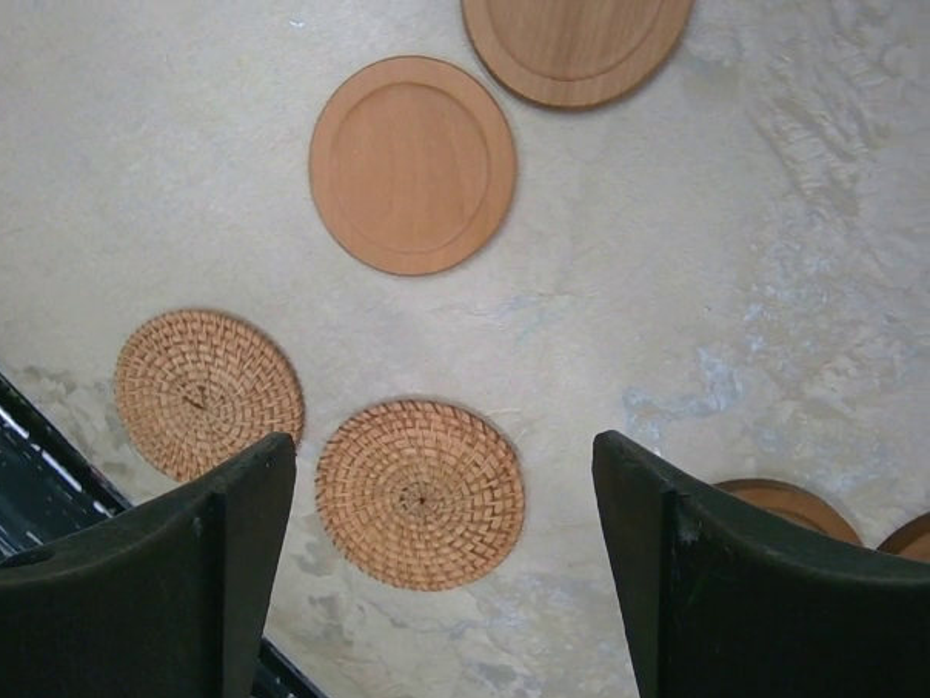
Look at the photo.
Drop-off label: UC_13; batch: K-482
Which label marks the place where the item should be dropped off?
The item should go to the place labelled UC_13.
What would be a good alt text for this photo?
A gripper's dark jaws hover above round woven and wooden mats on a mottled grey surface.
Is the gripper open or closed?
The gripper is open, with a wide gap between its two jaws.
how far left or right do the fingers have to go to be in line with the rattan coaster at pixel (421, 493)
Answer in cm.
left: 1.2 cm
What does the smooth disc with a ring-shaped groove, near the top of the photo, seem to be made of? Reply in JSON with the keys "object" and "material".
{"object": "smooth round disc", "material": "wood"}
